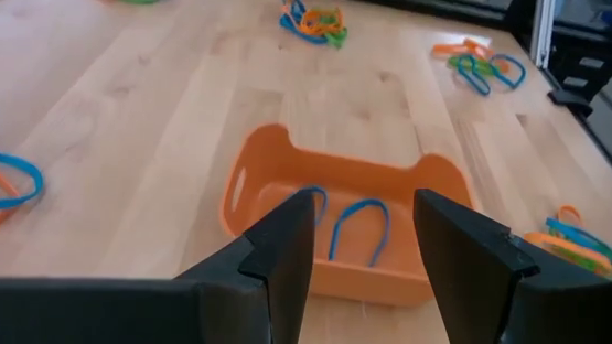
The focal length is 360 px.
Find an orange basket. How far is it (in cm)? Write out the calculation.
Pixel: (277, 168)
Endpoints: (329, 295), (355, 159)
Size in pixels = sqrt((355 - 329)^2 + (295 - 159)^2) = 138 px
Actual size ≈ 9.9 cm
Distance = focal length * actual size / size in pixels = 360 * 9.9 / 138 = 25.8 cm
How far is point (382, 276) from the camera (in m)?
0.19
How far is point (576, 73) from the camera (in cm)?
66.6
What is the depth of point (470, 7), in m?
0.63
